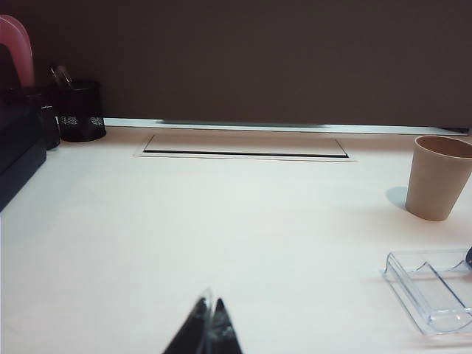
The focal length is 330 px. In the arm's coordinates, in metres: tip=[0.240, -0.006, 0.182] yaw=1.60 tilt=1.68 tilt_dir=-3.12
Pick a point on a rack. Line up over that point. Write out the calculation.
Rack: pixel (431, 290)
Spot straight below the gripper: below the picture
Offset right in the picture ≈ 0.185 m
Offset up in the picture ≈ 0.180 m
Picture right, in the arm's axes = (cos(yaw), sin(yaw)) = (cos(1.60), sin(1.60)) = (-0.029, 1.000)
Picture up, in the arm's axes = (-sin(yaw), cos(yaw)) = (-1.000, -0.029)
Move = offset right × picture right + offset up × picture up = 0.185 × (-0.029, 1.000) + 0.180 × (-1.000, -0.029) = (-0.185, 0.180) m
New position = tip + move = (0.240, -0.006) + (-0.185, 0.180) = (0.055, 0.174) m
Distance to move = √((-0.185)² + 0.180²) = 0.258 m
Already lined up (within 0.02 m)? 0.258 ≥ 0.02, so no
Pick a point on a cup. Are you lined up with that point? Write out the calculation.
Cup: pixel (439, 177)
Spot straight below the gripper: below the picture
Offset right in the picture ≈ 0.238 m
Offset up in the picture ≈ 0.291 m
Picture right, in the arm's axes = (cos(yaw), sin(yaw)) = (cos(1.60), sin(1.60)) = (-0.029, 1.000)
Picture up, in the arm's axes = (-sin(yaw), cos(yaw)) = (-1.000, -0.029)
Move = offset right × picture right + offset up × picture up = 0.238 × (-0.029, 1.000) + 0.291 × (-1.000, -0.029) = (-0.298, 0.230) m
New position = tip + move = (0.240, -0.006) + (-0.298, 0.230) = (-0.058, 0.224) m
Distance to move = √((-0.298)² + 0.230²) = 0.376 m
Lined up (within 0.02 m)? 0.376 ≥ 0.02, so no
